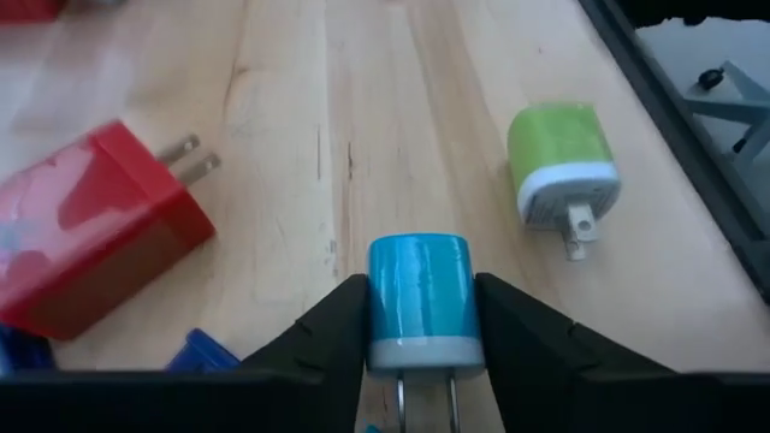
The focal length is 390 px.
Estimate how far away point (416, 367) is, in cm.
8.9
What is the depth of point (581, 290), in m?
0.130
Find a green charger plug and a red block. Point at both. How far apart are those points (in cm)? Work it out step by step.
Green charger plug: at (560, 155), depth ≈ 12.3 cm
Red block: at (102, 218), depth ≈ 11.0 cm
Offset in the image plane ≈ 13.7 cm
Depth offset = 12.3 - 11.0 = 1.3 cm
Straight-line distance = √(offset in the image plane² + depth offset²) = √(13.7² + 1.3²) = 13.8 cm
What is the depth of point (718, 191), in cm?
14.9
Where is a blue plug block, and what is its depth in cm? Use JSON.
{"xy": [201, 356], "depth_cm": 10.3}
